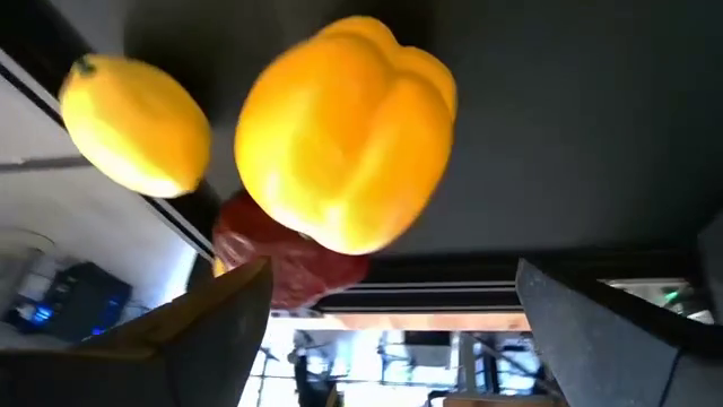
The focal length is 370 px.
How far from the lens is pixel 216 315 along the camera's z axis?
0.072 meters

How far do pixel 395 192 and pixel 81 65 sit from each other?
0.125 meters

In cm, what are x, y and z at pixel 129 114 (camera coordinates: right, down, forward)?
(-9.0, -3.5, 13.9)

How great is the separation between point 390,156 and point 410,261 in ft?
0.642

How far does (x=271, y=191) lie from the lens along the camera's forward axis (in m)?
0.117

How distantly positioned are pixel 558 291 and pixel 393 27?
110 millimetres

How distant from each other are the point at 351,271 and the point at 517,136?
10.8cm

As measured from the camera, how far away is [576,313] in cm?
8.0

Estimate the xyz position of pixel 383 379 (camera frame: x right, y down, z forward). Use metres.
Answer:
(0.151, 1.378, 2.912)

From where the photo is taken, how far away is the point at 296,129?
0.106m

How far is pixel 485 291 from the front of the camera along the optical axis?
0.296m

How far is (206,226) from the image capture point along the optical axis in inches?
10.30

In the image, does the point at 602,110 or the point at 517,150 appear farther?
the point at 517,150

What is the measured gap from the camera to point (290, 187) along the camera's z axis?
114 millimetres

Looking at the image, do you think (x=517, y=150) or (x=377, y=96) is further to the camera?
(x=517, y=150)

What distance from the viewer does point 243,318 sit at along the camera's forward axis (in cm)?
8.4

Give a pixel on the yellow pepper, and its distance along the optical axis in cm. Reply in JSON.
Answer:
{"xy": [343, 129], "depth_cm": 10.8}

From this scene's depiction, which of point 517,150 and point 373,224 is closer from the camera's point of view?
point 373,224
